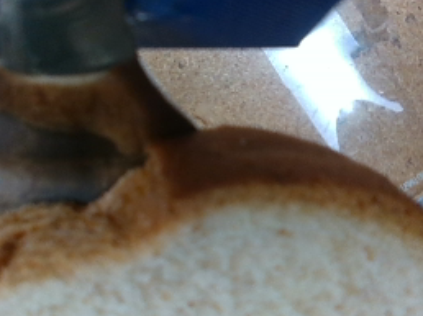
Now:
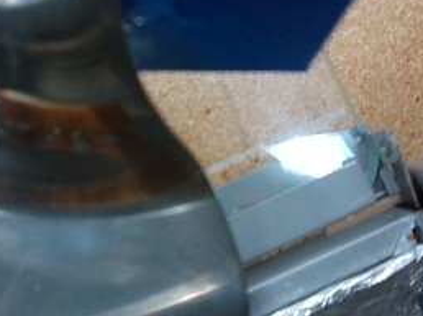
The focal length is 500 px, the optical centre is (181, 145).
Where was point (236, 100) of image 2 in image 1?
[407, 92]
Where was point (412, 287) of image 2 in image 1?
out of view
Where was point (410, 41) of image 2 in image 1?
out of view
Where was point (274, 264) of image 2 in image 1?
out of view
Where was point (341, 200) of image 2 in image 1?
out of view
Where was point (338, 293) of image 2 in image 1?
out of view
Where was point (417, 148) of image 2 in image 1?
out of view
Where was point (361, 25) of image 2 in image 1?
out of view
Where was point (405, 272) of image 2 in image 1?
out of view
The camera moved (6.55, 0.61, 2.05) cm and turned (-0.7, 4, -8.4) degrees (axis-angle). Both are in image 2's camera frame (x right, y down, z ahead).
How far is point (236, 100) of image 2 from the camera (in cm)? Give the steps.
In image 1: (407, 92)
Lens distortion: small
With the camera's turn undone = (407, 92) rotated by (0.7, -4, 8.4) degrees = (372, 118)
Disparity in x = 372 − 236 = 136 px
Pixels from centre = 372 − 181 = 191 px
Depth = (focal length × move right − pixels from centre × move ahead) / disparity = (500 × 6.55 − 191 × 2.05) / 136 = (3275 − 391.55) / 136 = 2883.45 / 136 = 21.2 cm
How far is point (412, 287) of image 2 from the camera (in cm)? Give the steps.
In image 1: out of view, so can't triangulate
Depth by eye ≈ 13.7 cm
